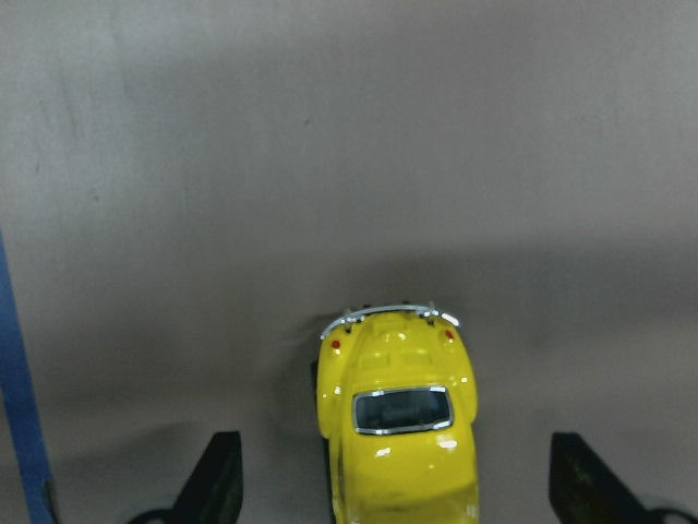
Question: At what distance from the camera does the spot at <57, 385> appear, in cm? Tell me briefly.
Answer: The depth of the spot at <57, 385> is 16.4 centimeters.

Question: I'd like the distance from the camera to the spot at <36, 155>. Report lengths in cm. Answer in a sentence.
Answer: Looking through the camera, the spot at <36, 155> is about 15.4 centimeters away.

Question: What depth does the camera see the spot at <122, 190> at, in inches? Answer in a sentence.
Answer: From the lens, the spot at <122, 190> is about 6.1 inches away.

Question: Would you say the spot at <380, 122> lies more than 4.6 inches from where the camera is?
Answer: Yes.

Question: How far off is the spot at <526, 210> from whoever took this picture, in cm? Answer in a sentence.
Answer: Along the camera's viewing axis, the spot at <526, 210> is 16.1 centimeters out.

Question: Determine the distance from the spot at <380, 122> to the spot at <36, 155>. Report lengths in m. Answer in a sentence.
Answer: The direct distance between the spot at <380, 122> and the spot at <36, 155> works out to 0.105 meters.

